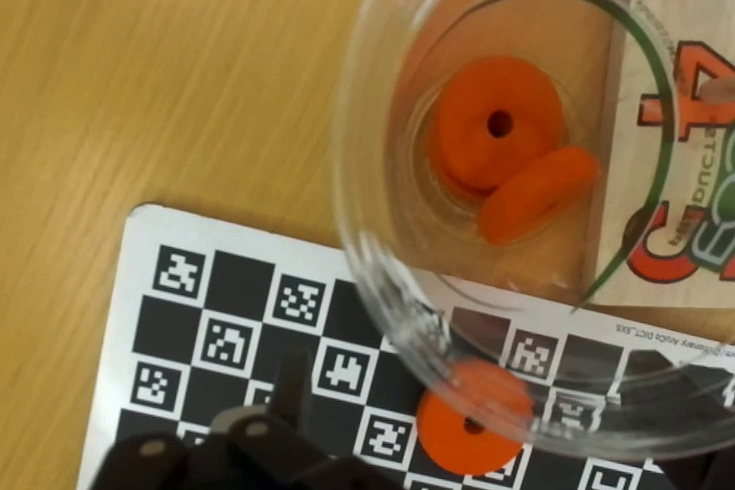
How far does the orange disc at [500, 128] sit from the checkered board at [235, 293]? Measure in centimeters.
9.7 cm
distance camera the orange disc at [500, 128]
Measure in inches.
6.7 in
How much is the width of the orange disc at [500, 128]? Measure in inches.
1.4 in
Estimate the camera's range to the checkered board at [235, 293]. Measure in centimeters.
19.0 cm
